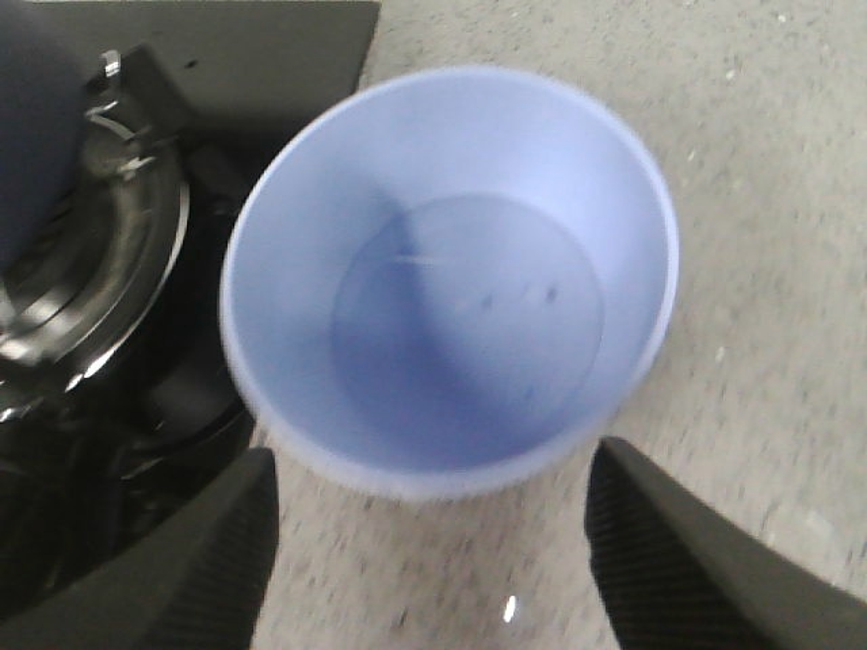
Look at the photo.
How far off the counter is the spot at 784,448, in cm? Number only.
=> 0.0
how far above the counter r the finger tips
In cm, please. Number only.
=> 14.3
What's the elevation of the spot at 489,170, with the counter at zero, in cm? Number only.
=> 3.1
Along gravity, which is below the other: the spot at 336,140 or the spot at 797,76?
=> spot at 797,76
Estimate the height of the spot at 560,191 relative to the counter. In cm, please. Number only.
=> 3.1
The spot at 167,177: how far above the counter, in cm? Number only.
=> 1.5
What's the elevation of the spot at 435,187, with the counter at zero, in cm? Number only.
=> 2.8
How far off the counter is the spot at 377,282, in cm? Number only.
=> 1.8
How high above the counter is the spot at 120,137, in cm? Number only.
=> 2.6
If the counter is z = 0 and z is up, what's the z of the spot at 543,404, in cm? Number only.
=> 1.7
